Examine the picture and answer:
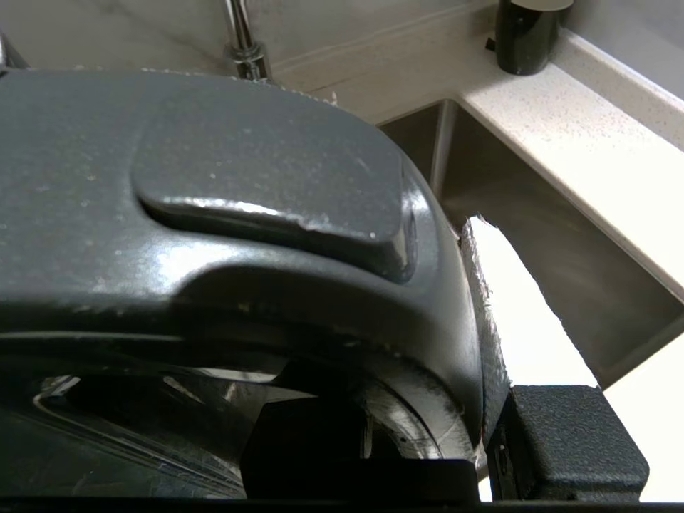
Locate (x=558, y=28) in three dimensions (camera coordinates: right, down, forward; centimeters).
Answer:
(28.6, -30.0, 59.2)

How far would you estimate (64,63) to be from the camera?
1.385 feet

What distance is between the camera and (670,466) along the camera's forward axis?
34.3 cm

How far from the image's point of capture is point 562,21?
0.608 metres

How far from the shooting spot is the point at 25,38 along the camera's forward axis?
391 mm

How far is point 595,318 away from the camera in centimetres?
51.1

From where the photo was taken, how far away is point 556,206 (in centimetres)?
53.2

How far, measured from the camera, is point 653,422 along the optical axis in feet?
1.196

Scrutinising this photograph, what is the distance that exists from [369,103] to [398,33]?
0.096 m

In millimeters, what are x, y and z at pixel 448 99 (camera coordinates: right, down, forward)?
(142, -207, 606)

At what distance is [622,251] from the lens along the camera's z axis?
1.561 feet

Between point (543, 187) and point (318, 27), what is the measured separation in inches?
12.65

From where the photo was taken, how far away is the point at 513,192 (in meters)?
0.579

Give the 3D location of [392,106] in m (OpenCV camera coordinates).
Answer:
(0.067, -0.195, 0.604)
